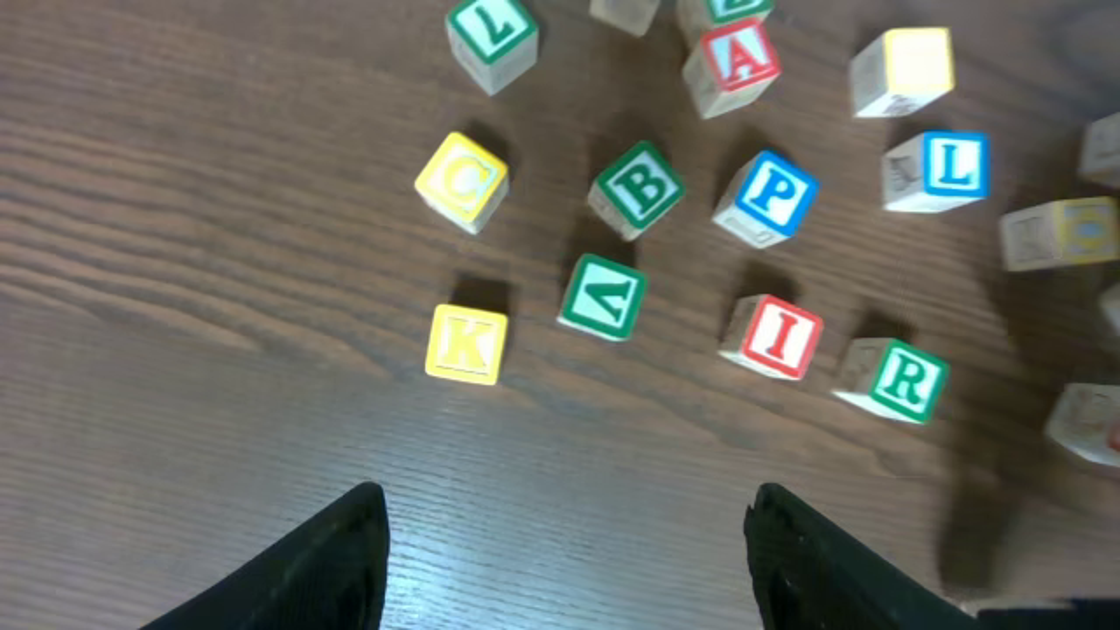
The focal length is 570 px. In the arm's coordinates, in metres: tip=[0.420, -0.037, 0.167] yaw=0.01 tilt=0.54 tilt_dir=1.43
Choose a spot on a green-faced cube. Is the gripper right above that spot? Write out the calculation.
Green-faced cube: at (604, 294)
Spot straight below the gripper: (528, 416)
Gap right in the picture ≈ 0.032 m
Gap up in the picture ≈ 0.054 m
Picture right, in the arm's axes = (cos(yaw), sin(yaw)) = (cos(0.01), sin(0.01)) = (1.000, 0.010)
Picture up, in the arm's axes = (-sin(yaw), cos(yaw)) = (-0.010, 1.000)
Move = gap right × picture right + gap up × picture up = 0.032 × (1.000, 0.010) + 0.054 × (-0.010, 1.000) = (0.031, 0.054) m
New position = tip + move = (0.420, -0.037) + (0.031, 0.054) = (0.451, 0.017) m
Length of the move = √(0.031² + 0.054²) = 0.062 m
Lined up (within 0.02 m)? 0.062 ≥ 0.02, so no
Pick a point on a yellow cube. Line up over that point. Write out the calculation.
Yellow cube: at (464, 177)
Spot straight below the gripper: (528, 416)
Gap right in the picture ≈ -0.029 m
Gap up in the picture ≈ 0.103 m
Picture right, in the arm's axes = (cos(yaw), sin(yaw)) = (cos(0.01), sin(0.01)) = (1.000, 0.010)
Picture up, in the arm's axes = (-sin(yaw), cos(yaw)) = (-0.010, 1.000)
Move = gap right × picture right + gap up × picture up = -0.029 × (1.000, 0.010) + 0.103 × (-0.010, 1.000) = (-0.030, 0.103) m
New position = tip + move = (0.420, -0.037) + (-0.030, 0.103) = (0.390, 0.066) m
Length of the move = √((-0.030)² + 0.103²) = 0.107 m
Already lined up (within 0.02 m)? 0.107 ≥ 0.02, so no
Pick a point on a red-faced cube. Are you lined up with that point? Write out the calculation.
Red-faced cube: at (772, 335)
Spot straight below the gripper: (528, 416)
Gap right in the picture ≈ 0.105 m
Gap up in the picture ≈ 0.038 m
Picture right, in the arm's axes = (cos(yaw), sin(yaw)) = (cos(0.01), sin(0.01)) = (1.000, 0.010)
Picture up, in the arm's axes = (-sin(yaw), cos(yaw)) = (-0.010, 1.000)
Move = gap right × picture right + gap up × picture up = 0.105 × (1.000, 0.010) + 0.038 × (-0.010, 1.000) = (0.105, 0.039) m
New position = tip + move = (0.420, -0.037) + (0.105, 0.039) = (0.525, 0.002) m
Length of the move = √(0.105² + 0.039²) = 0.112 m
Lined up (within 0.02 m)? 0.112 ≥ 0.02, so no
